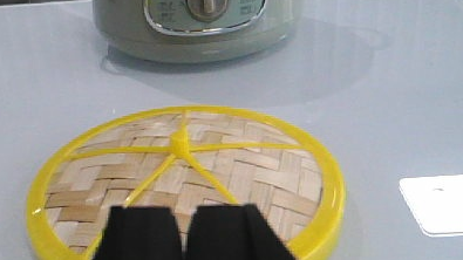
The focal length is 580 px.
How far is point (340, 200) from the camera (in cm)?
37.3
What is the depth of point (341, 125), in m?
0.497
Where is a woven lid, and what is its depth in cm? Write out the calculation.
Position in the image: (179, 158)
Edge pixels: (28, 207), (341, 180)
Size in pixels = sqrt((341 - 28)**2 + (207 - 180)**2) = 314 px
True size ~ 21.4 cm
Depth = focal length * true size / size in pixels = 580 * 21.4 / 314 = 39.5 cm
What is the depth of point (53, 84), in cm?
61.6
